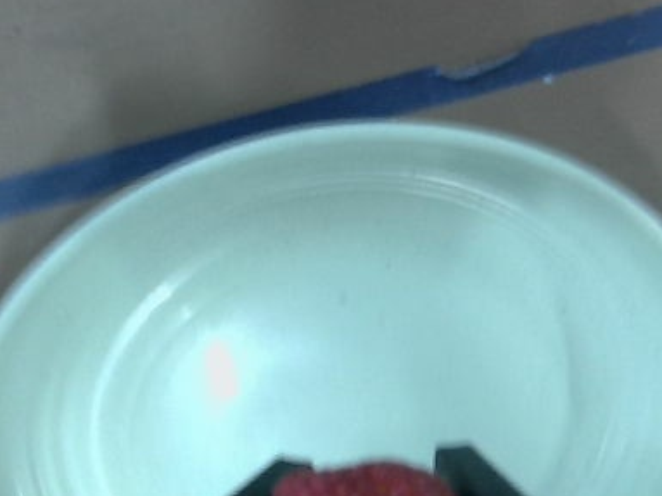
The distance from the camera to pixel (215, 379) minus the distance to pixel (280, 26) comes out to 2.8 cm.
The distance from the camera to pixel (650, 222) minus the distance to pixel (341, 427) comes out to -3.5 cm.
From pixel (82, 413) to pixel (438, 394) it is 9.3 cm.
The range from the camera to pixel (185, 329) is 19.7 cm.
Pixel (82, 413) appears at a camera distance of 20.0 cm.
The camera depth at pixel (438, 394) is 21.8 cm.
